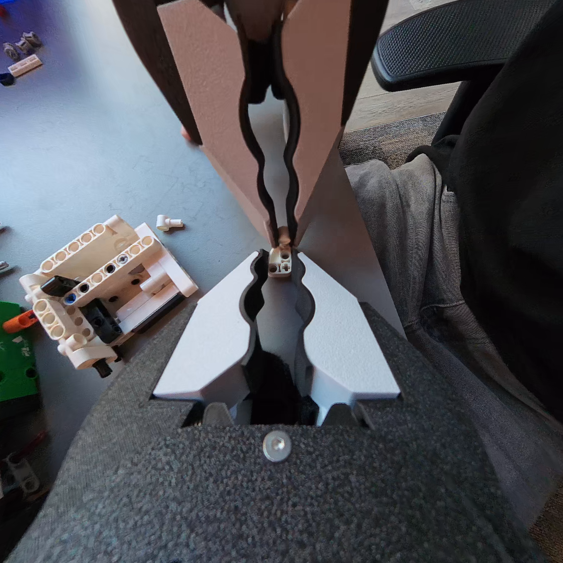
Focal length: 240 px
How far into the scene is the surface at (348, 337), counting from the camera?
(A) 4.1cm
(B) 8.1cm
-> (B) 8.1cm
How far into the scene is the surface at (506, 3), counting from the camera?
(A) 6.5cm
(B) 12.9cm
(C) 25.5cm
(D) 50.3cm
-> (C) 25.5cm
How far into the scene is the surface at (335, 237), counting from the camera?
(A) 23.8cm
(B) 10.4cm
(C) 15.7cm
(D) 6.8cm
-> (C) 15.7cm
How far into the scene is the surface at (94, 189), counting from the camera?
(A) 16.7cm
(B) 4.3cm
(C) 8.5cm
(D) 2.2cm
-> (A) 16.7cm
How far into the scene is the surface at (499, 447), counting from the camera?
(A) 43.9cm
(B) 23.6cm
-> (B) 23.6cm
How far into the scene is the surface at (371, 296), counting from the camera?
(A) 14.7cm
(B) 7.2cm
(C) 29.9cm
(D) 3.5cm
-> (A) 14.7cm
